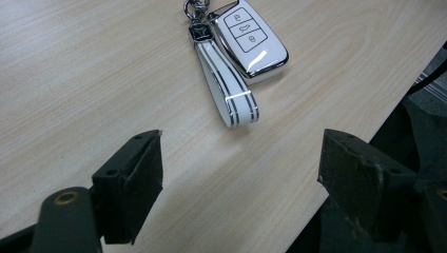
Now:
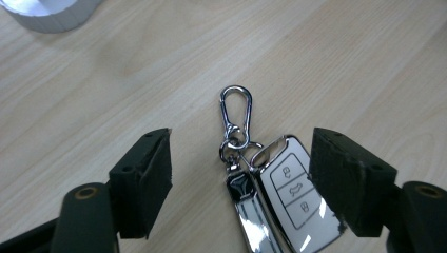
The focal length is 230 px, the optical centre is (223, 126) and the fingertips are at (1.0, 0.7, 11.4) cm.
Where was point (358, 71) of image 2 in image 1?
out of view
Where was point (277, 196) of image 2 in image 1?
[229, 32]
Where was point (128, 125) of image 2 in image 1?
out of view
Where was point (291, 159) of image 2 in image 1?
[241, 11]
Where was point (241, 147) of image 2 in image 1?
[202, 6]
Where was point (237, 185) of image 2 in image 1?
[198, 30]
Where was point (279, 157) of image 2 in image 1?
[231, 9]
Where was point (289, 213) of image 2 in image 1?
[239, 42]
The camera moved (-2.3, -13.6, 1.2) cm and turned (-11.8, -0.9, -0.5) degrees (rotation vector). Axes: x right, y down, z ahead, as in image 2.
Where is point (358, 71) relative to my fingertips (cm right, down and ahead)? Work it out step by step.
Same point in image 1: out of view, so can't triangulate
Estimated depth: about 17.3 cm
Right of the camera: about 10.3 cm
Down from the camera: about -4.2 cm
Offset = (right, down, depth) - fingertips = (10.3, -4.2, 17.3) - (1.0, 0.7, 11.4) = (9.3, -4.9, 5.9) cm
If I closed now, would that point be between the fingertips? no
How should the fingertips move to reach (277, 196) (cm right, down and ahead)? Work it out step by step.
Same point in image 1: (229, 32)
Lens distortion: small
With the camera's turn undone = (229, 32) rotated by (11.8, 0.9, 0.5) degrees = (235, -29)
Parallax in y = -29 - 196 = -225 px
Pixels from centre = -29 - 126 = -155 px
Depth = (focal length * move down - pixels from centre * move ahead) / parallax = (230 * (-13.6) - (-155) * 1.2) / (-225) = (-3128 - (-186)) / (-225) = -2942 / (-225) = 13.1 cm
Right of the camera = (x - centre x) * depth / focal length = (277 - 223) * 13.1 / 230 = 3.1 cm
Down from the camera = (y - centre y) * depth / focal length = (196 - 126) * 13.1 / 230 = 4.0 cm
Offset = (right, down, depth) - fingertips = (3.1, 4.0, 13.1) - (1.0, 0.7, 11.4) = (2.1, 3.3, 1.7) cm
If I closed now, would that point be between the fingertips? no
